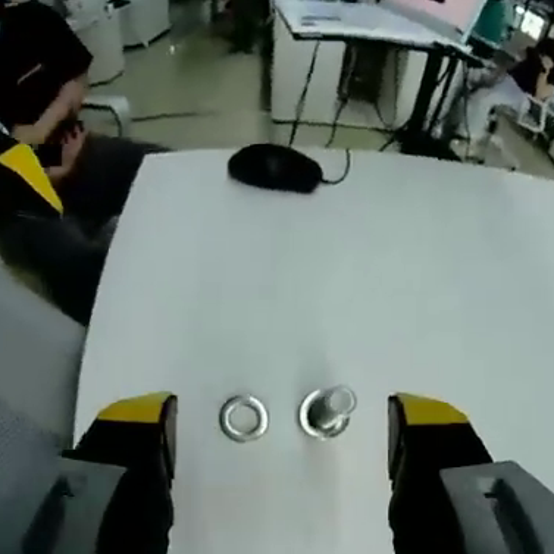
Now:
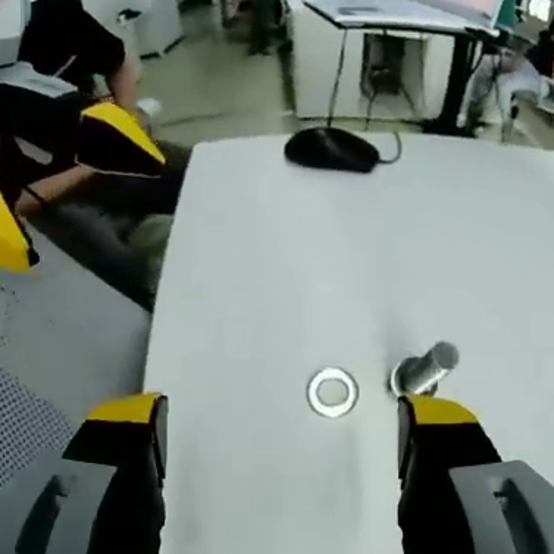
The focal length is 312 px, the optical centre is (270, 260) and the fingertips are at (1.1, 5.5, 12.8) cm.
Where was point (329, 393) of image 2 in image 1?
[241, 418]
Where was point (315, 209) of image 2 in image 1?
[249, 230]
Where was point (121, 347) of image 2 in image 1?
[57, 360]
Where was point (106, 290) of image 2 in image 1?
[42, 306]
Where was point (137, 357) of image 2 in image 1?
[72, 373]
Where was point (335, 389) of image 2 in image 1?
[246, 415]
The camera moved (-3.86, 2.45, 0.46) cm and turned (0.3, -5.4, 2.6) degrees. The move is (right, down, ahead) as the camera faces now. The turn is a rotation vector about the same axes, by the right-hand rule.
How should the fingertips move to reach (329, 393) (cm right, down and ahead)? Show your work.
Match in image 1: (241, 418)
Lens distortion: too large to triangulate
Estimated depth: about 20.3 cm
Right of the camera: about 4.2 cm
Down from the camera: about 9.4 cm
Offset = (right, down, depth) - fingertips = (4.2, 9.4, 20.3) - (1.1, 5.5, 12.8) = (3.1, 3.9, 7.5) cm
Is that point where the fingertips would close? no
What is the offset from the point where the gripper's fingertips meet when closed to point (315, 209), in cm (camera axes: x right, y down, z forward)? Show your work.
Match in image 1: (249, 230)
Lens distortion: small
With the camera's turn undone = (249, 230) rotated by (-0.3, 5.4, -2.6) degrees = (277, 232)
Parallax in x = 277 - 315 = -38 px
Pixels from centre = 277 - 270 = 7 px
Depth = (focal length * move right - pixels from centre * move ahead) / parallax = (312 * (-3.86) - 7 * 0.46) / (-38) = (-1204.32 - 3.22) / (-38) = -1207.54 / (-38) = 31.8 cm
Right of the camera = (x - centre x) * depth / focal length = (315 - 270) * 31.8 / 312 = 4.6 cm
Down from the camera = (y - centre y) * depth / focal length = (209 - 260) * 31.8 / 312 = -5.2 cm
Offset = (right, down, depth) - fingertips = (4.6, -5.2, 31.8) - (1.1, 5.5, 12.8) = (3.5, -10.7, 19.0) cm
Is that point where the fingertips would close? no
